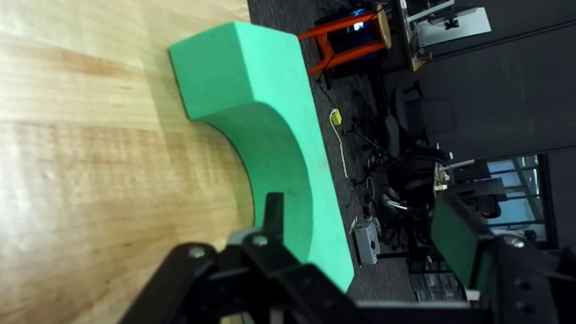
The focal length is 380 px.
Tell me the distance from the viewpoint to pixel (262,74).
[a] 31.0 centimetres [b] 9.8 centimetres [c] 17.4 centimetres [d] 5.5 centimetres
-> [c] 17.4 centimetres
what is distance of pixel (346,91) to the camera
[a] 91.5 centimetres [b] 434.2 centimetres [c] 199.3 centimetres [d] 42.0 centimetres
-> [b] 434.2 centimetres
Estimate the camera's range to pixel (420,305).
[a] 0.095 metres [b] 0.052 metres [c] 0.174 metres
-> [a] 0.095 metres
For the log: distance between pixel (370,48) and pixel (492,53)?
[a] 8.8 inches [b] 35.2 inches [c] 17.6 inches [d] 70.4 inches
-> [d] 70.4 inches
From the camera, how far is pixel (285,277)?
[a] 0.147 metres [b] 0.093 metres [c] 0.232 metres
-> [b] 0.093 metres
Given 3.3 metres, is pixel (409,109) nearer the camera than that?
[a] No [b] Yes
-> [a] No
